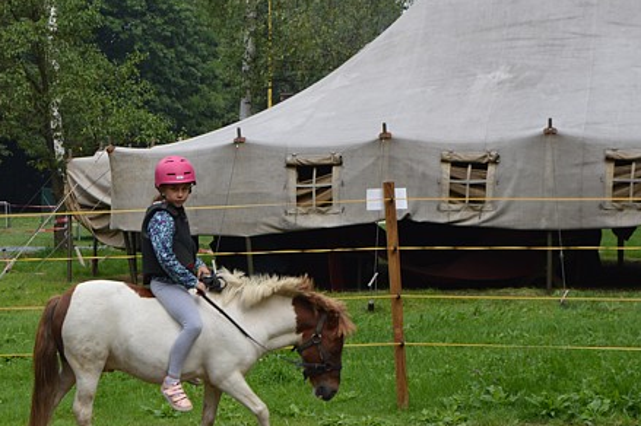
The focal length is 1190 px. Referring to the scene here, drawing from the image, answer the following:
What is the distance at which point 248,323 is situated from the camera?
7.71 metres

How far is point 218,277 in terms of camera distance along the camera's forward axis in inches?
303

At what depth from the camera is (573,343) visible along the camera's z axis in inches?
457

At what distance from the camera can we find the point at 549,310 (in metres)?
14.2

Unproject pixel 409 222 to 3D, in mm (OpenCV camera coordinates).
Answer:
(1270, 136, 17226)

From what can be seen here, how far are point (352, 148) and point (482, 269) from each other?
8.17 ft

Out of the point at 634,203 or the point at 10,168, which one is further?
the point at 10,168

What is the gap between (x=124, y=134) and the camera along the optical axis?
76.3 feet

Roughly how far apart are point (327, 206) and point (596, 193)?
367 centimetres

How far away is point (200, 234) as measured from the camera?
56.5 feet

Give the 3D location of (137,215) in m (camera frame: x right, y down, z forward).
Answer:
(-2.68, 0.03, 17.35)

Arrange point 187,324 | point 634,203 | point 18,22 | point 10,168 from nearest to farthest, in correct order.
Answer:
point 187,324 → point 634,203 → point 18,22 → point 10,168

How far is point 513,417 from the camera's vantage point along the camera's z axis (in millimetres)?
9103

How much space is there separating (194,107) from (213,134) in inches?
1268

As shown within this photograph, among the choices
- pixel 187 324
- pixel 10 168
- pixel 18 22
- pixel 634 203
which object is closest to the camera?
pixel 187 324

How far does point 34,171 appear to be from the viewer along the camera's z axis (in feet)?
159

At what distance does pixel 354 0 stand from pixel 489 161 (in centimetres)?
1610

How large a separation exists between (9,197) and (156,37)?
907cm

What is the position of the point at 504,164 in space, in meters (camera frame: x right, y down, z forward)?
(2.54, -0.68, 16.80)

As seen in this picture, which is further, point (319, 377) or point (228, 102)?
point (228, 102)

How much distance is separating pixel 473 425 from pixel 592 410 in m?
0.94

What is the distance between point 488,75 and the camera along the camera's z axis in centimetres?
1886

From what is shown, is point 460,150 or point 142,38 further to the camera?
point 142,38
